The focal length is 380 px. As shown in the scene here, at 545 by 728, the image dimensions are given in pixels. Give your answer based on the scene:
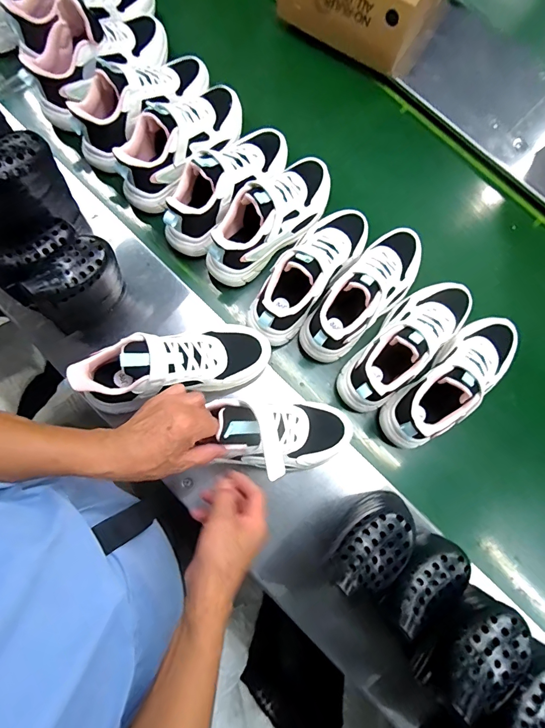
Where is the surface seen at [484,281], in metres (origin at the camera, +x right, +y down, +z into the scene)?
(0.411, -0.159, 0.729)

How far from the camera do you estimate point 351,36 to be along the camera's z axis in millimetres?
689

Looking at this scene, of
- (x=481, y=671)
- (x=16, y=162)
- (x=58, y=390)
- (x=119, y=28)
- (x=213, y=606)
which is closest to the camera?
(x=213, y=606)

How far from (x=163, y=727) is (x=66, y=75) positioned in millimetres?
882

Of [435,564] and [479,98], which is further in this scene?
[479,98]

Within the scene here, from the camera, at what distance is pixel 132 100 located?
1.982 feet

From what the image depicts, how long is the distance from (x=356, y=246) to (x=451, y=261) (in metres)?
0.24

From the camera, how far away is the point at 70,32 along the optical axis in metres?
0.63

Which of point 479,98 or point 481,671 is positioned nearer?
point 481,671

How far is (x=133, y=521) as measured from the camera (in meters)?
0.43

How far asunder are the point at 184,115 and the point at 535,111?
654mm

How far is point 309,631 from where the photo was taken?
1.771 feet

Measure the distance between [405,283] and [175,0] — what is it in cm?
74.8

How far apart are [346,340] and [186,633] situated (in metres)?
0.41

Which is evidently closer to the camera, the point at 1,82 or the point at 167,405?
the point at 167,405

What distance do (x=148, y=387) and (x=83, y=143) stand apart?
0.46m

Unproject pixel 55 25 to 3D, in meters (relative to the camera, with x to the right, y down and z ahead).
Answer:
(-0.357, -0.555, 0.619)

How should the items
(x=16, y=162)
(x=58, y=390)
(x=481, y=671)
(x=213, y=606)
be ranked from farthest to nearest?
(x=58, y=390)
(x=16, y=162)
(x=481, y=671)
(x=213, y=606)

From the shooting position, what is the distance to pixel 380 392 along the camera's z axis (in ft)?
1.70

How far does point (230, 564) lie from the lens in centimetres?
36.8

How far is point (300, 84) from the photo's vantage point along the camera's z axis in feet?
2.46

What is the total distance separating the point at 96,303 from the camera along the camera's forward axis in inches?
21.61

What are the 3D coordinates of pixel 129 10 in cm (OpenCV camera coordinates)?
(-26.2, -64.6, 68.9)
